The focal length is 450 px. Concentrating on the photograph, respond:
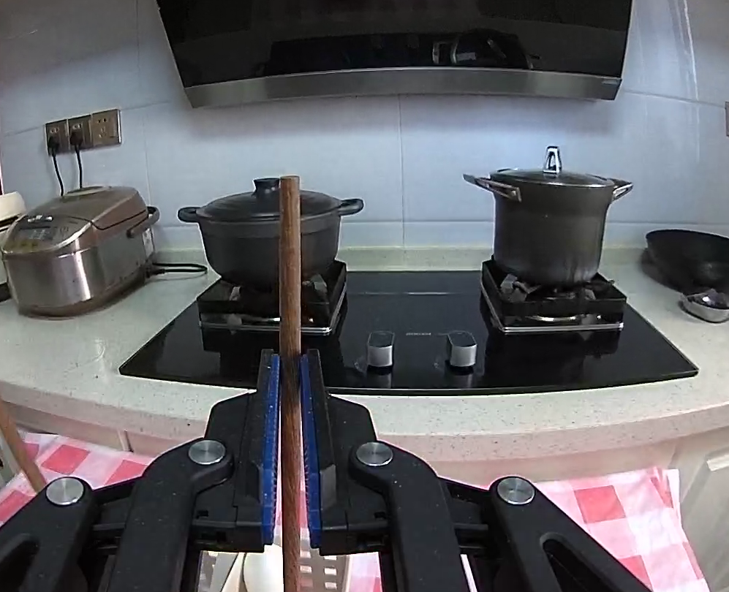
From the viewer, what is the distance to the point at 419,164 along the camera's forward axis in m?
0.944

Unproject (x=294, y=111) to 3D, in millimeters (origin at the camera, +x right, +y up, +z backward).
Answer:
(-145, 401, -917)

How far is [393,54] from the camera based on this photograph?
0.752m

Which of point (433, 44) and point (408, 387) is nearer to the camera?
point (408, 387)

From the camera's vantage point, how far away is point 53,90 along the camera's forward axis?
909 mm

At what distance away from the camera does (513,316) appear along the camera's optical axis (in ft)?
2.121

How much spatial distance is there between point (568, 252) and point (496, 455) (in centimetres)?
32.4

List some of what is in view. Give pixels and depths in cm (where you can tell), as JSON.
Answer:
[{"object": "black hob", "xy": [410, 349], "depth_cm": 61.8}, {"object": "white spoon", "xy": [260, 583], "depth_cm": 24.6}, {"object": "kitchen counter", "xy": [52, 357], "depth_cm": 57.4}, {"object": "rice cooker", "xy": [77, 251], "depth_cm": 68.6}, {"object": "wok", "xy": [703, 258]}, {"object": "pink checked cloth", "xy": [607, 517], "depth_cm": 41.5}]

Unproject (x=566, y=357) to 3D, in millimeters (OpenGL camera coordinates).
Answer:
(279, -87, -575)

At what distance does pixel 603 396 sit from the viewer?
484mm

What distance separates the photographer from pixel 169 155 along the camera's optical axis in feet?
3.164

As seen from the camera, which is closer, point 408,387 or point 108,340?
point 408,387

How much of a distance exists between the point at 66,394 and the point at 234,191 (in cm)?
63.5

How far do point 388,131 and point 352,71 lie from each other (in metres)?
0.174

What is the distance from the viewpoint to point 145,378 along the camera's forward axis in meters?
0.540

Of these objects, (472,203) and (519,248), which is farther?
(472,203)

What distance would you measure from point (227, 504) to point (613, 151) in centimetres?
109.1

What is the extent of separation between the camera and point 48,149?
0.963 meters
